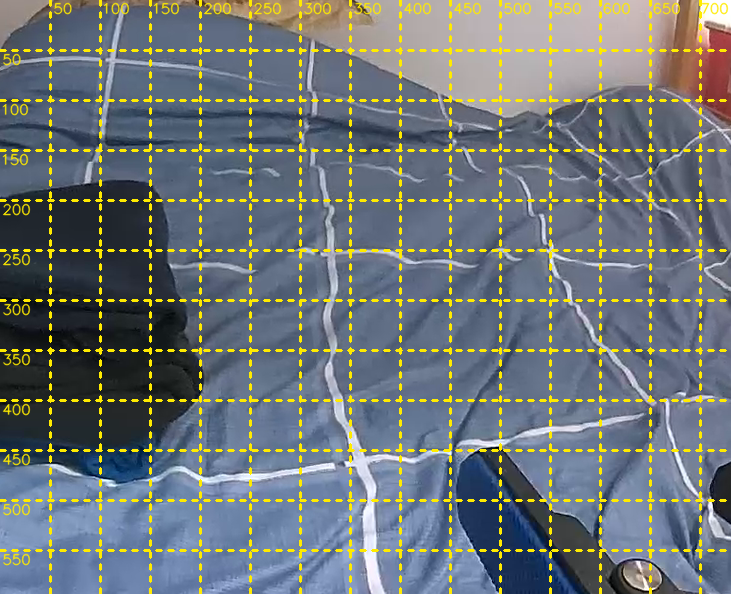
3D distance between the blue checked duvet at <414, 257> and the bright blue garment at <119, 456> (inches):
16.4
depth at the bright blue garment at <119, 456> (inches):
13.7
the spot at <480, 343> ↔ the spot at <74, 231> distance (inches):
15.4
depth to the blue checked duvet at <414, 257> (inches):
26.4
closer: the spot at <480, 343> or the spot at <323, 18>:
spot at <480, 343>
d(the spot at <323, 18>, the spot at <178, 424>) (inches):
31.7
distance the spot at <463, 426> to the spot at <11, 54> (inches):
34.3
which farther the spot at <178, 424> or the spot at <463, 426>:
spot at <463, 426>
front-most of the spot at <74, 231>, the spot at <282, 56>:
spot at <74, 231>
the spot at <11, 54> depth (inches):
30.4
